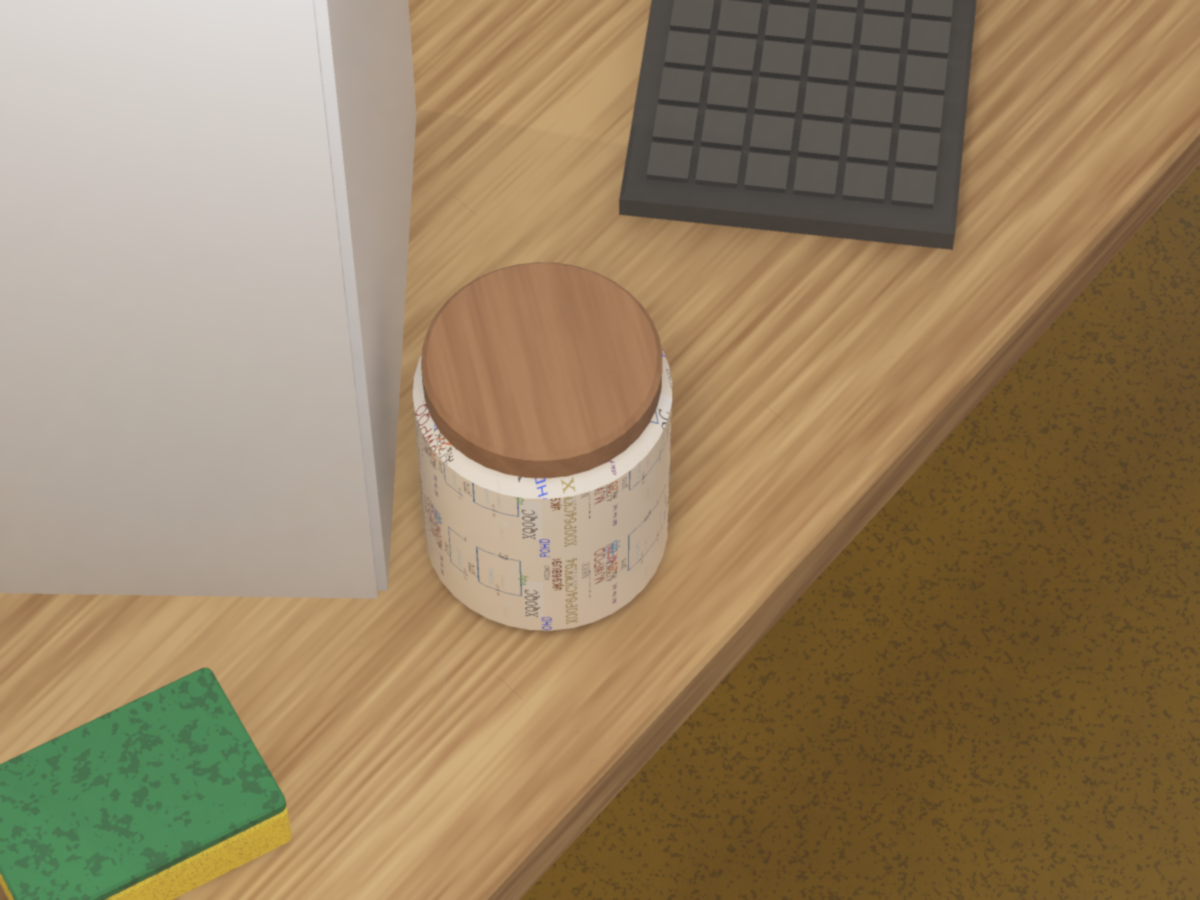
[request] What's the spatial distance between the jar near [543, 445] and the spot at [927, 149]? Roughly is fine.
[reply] approximately 0.3 m
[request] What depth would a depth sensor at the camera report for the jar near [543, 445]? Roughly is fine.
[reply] approximately 1.1 m
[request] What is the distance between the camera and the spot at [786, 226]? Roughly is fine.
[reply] approximately 1.3 m
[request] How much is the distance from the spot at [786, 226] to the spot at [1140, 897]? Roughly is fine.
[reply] approximately 0.7 m
